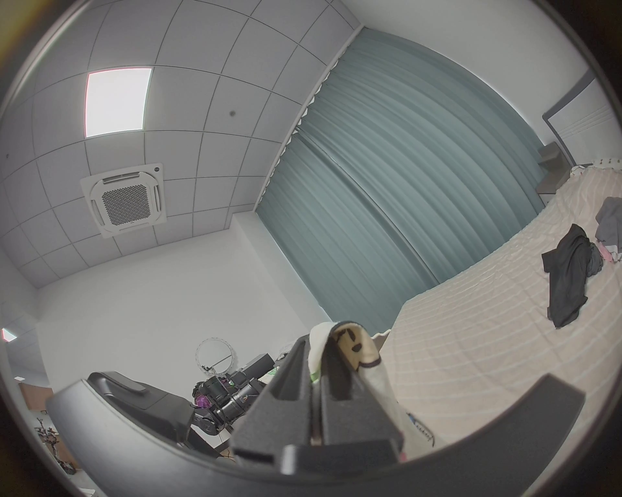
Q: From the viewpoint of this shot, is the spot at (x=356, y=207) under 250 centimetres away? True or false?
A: true
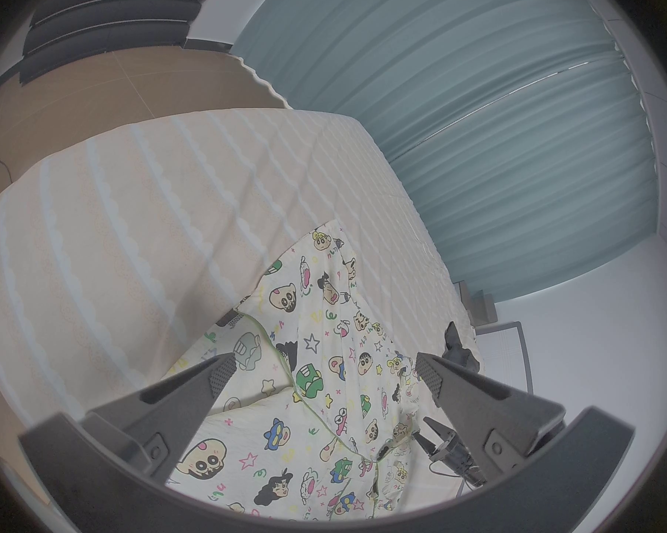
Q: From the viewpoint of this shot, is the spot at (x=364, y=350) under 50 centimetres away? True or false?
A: true
